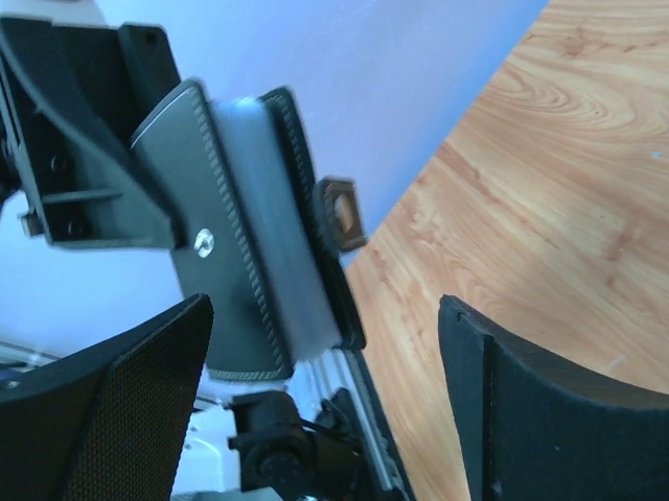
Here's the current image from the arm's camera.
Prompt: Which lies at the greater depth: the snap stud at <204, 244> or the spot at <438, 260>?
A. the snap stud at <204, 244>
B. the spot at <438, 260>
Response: B

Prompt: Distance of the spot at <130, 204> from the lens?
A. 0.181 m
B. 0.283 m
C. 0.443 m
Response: A

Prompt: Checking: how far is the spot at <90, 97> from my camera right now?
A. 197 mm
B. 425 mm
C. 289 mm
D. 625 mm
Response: A

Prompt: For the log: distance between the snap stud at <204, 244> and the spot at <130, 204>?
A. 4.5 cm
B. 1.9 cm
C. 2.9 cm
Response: A

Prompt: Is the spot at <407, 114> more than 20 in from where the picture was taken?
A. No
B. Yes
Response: B

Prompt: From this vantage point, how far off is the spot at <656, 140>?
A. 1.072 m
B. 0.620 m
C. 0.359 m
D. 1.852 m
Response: C

